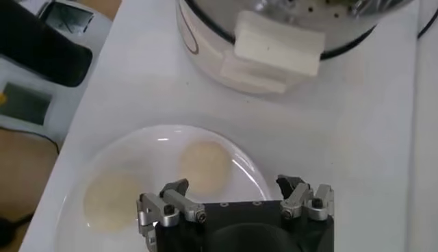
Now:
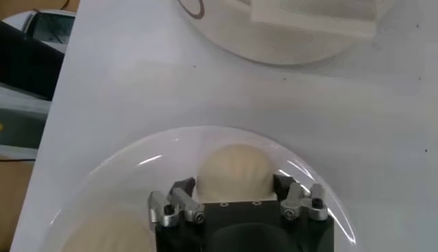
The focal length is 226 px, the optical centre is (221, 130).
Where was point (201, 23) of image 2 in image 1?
[196, 57]
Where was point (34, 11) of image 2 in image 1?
[51, 0]
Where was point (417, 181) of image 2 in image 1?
[324, 184]
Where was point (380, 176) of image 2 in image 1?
[300, 177]
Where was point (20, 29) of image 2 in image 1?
[36, 14]
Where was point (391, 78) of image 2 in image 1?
[320, 113]
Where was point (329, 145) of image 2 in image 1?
[270, 152]
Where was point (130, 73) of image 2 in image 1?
[141, 81]
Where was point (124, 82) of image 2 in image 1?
[136, 87]
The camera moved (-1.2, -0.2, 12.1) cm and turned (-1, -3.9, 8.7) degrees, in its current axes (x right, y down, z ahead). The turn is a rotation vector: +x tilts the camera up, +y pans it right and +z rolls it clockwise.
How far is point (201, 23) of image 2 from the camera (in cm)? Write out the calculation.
Match in image 1: (196, 57)
Lens distortion: small
With the camera's turn undone = (196, 57) rotated by (1, 3.9, -8.7) degrees = (200, 57)
Shift in y = 57 - 23 = 34 px
Pixels from centre = 57 - 130 = -73 px
Depth = (focal length * move down - pixels from centre * move ahead) / shift = (226 * (-0.2) - (-73) * 12.1) / 34 = (-45.2 - (-883.3)) / 34 = 838.1 / 34 = 24.7 cm
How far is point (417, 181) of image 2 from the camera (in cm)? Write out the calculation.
Match in image 1: (324, 184)
Lens distortion: small
With the camera's turn undone = (324, 184) rotated by (1, 3.9, -8.7) degrees = (350, 164)
Shift in x = 350 - 417 = -67 px
Pixels from centre = 350 - 221 = 129 px
Depth = (focal length * move right - pixels from centre * move ahead) / shift = (226 * (-1.2) - 129 * 12.1) / (-67) = (-271.2 - 1560.9) / (-67) = -1832.1 / (-67) = 27.3 cm
